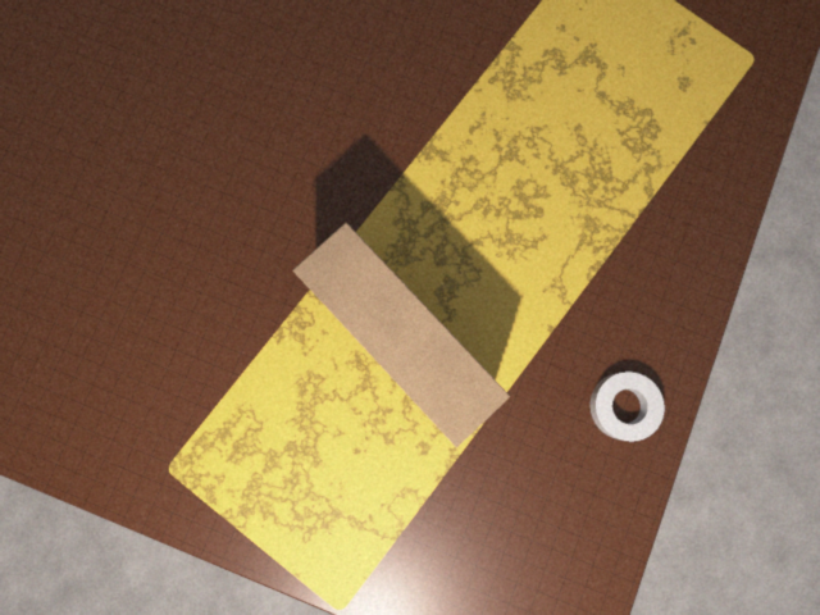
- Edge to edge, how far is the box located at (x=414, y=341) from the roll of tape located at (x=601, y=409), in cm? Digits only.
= 9.2
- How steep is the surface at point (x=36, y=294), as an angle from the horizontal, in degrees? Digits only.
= 0
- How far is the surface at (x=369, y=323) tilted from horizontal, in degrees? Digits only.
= 0
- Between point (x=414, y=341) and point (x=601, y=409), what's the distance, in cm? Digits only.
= 20.4
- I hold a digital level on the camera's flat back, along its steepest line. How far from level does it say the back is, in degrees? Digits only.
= 8
